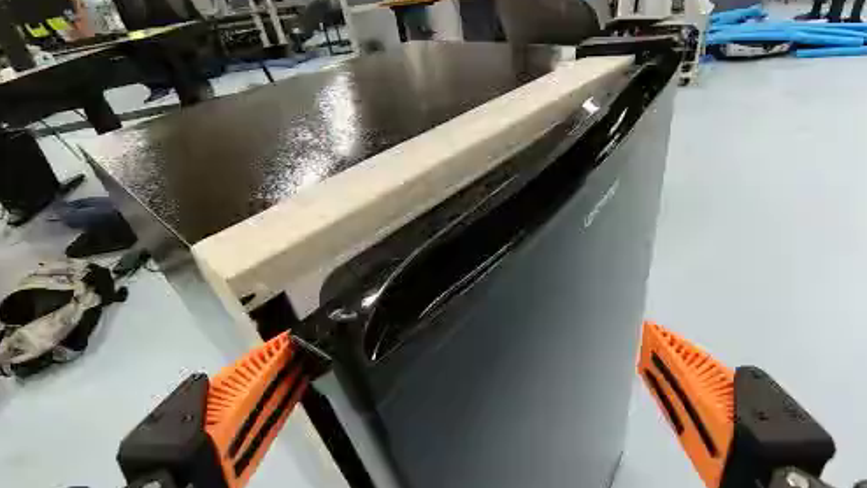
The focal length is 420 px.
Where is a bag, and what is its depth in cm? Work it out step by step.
Location: (51, 313)
Endpoints: (20, 286), (83, 349)
Size in pixels = sqrt((83 - 20)**2 + (349 - 286)**2) = 89 px
Actual size ~ 28.7 cm
Distance from the camera = focal length * actual size / size in pixels = 420 * 28.7 / 89 = 135.4 cm
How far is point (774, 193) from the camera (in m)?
1.623
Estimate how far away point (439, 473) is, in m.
0.223
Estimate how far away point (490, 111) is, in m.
0.334
